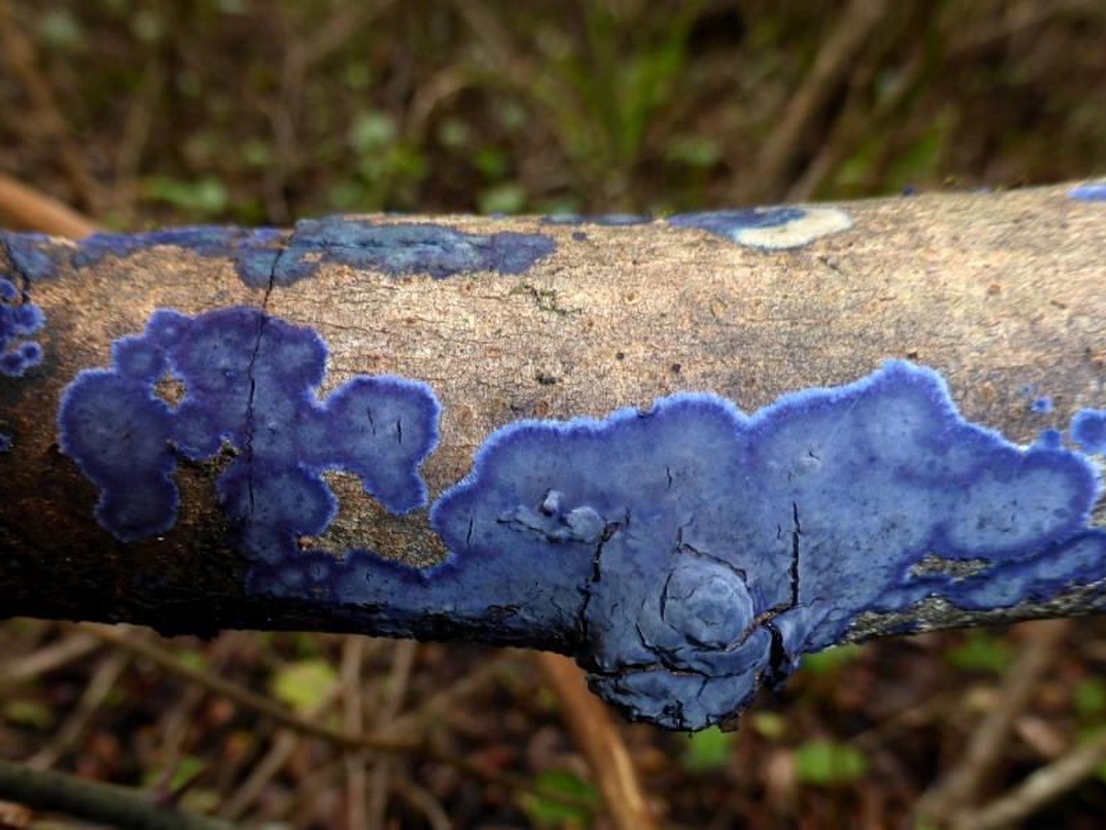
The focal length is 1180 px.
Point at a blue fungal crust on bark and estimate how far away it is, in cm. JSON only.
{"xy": [767, 527], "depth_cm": 13.3}
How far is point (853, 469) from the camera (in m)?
0.134
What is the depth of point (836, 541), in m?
0.134
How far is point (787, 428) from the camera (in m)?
0.132
